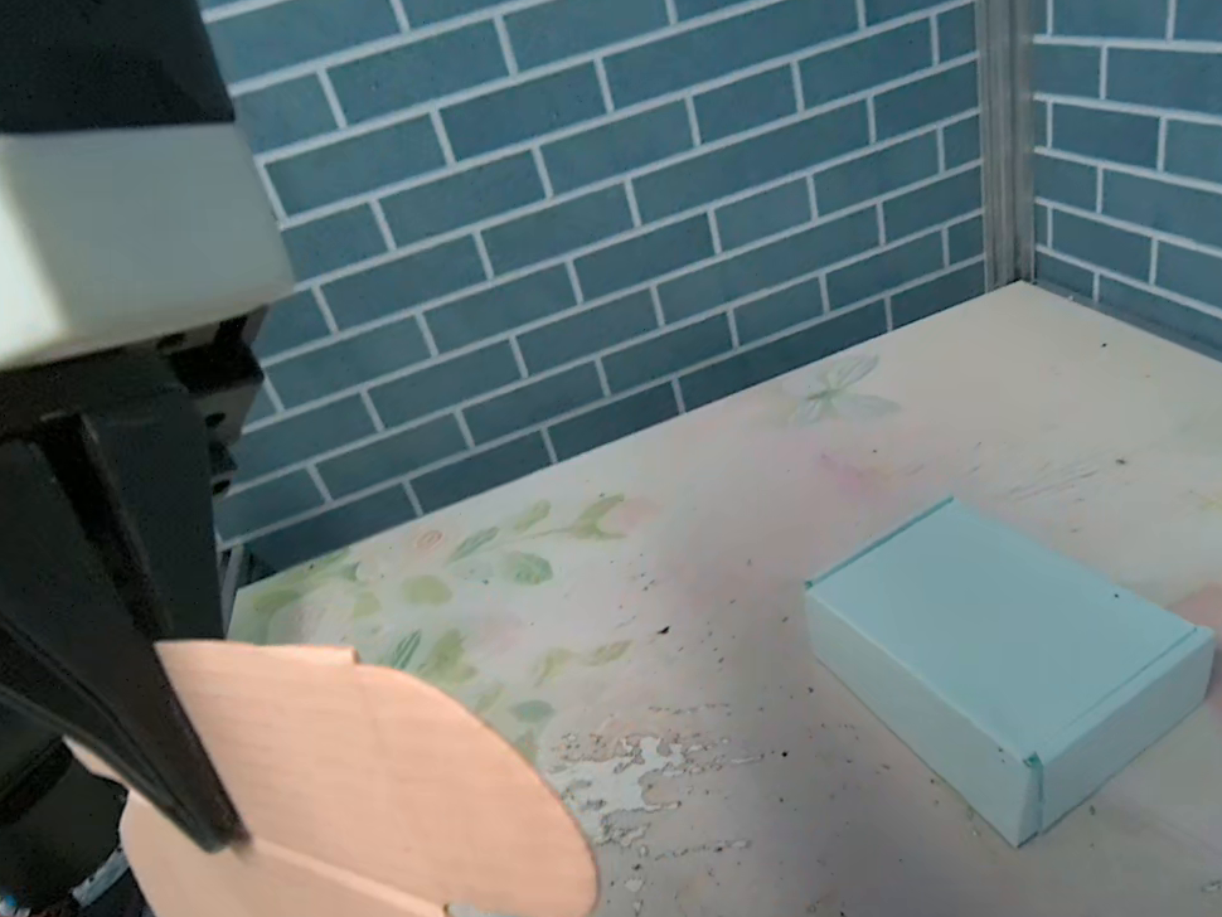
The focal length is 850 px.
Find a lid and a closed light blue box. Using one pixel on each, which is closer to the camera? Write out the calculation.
Lid: pixel (384, 804), depth ≈ 12.7 cm
Closed light blue box: pixel (1012, 659), depth ≈ 37.1 cm
Comparison: 12.7 < 37.1
Closer to the camera: lid
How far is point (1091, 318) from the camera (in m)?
0.684
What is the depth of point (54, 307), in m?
0.094
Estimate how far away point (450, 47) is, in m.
0.605
